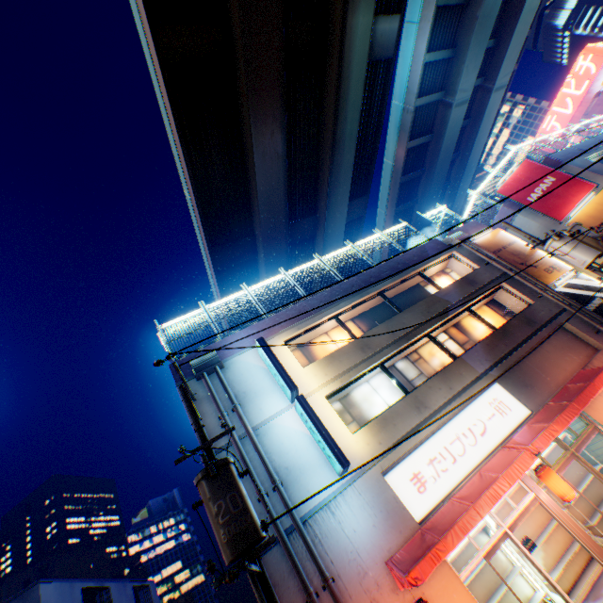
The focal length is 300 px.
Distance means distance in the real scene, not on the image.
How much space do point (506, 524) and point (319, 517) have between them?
5367 millimetres

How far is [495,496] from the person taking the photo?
26.8 feet

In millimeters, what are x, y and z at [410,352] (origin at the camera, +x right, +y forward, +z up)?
(4904, 13586, -2314)

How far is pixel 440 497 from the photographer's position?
360 inches

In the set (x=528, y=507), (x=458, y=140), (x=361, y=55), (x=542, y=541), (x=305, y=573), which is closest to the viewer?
(x=305, y=573)

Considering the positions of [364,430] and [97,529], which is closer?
[364,430]

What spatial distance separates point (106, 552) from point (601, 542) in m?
77.8

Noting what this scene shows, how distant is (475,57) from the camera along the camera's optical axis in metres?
24.4

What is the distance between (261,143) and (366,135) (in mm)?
11593

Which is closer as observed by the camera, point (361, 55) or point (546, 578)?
point (546, 578)

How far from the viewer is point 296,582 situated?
7.66 meters

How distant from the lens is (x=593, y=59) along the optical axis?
159 feet

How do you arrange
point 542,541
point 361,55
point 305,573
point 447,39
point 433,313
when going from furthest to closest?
point 447,39 → point 361,55 → point 433,313 → point 542,541 → point 305,573

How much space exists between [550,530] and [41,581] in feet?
74.5

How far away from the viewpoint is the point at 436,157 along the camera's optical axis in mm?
30312

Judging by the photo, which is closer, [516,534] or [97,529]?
[516,534]

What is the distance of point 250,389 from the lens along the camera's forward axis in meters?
11.2

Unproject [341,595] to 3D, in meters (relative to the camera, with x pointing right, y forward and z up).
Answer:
(1.00, 7.51, -7.33)

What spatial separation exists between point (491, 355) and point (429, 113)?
25373 millimetres

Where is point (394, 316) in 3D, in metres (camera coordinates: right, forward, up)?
(4.22, 13.70, -0.66)

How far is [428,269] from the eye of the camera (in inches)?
658

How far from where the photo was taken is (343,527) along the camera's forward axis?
844cm

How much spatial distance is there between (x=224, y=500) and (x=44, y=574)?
261 feet
